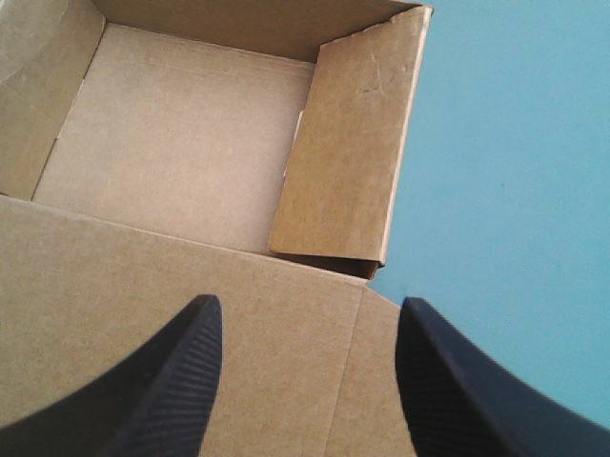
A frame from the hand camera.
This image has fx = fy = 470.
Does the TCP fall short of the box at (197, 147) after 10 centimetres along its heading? yes
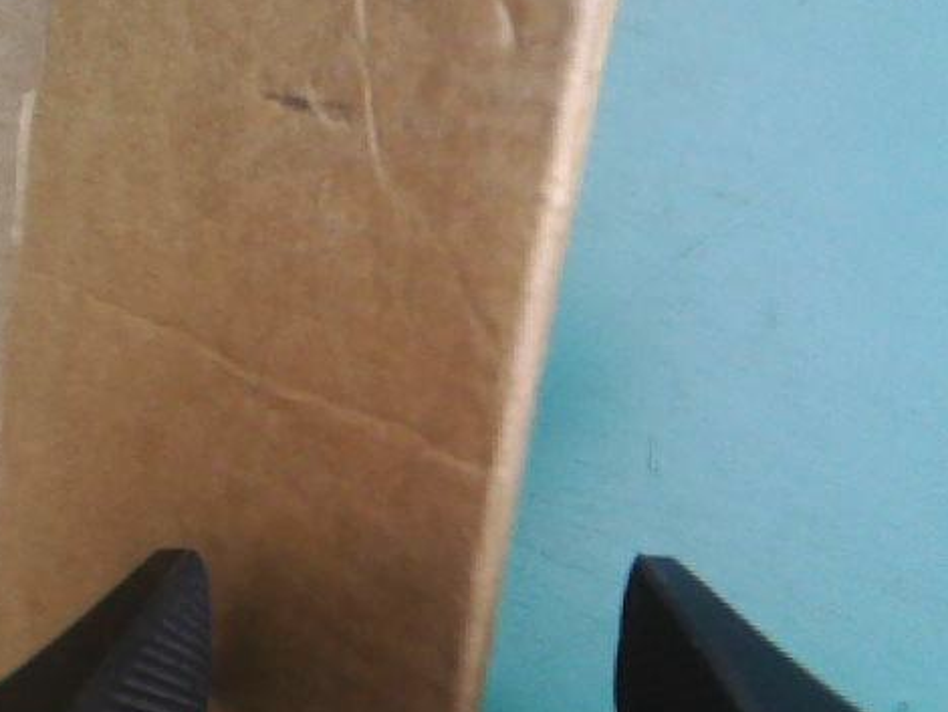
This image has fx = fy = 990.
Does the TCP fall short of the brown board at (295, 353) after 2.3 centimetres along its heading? no
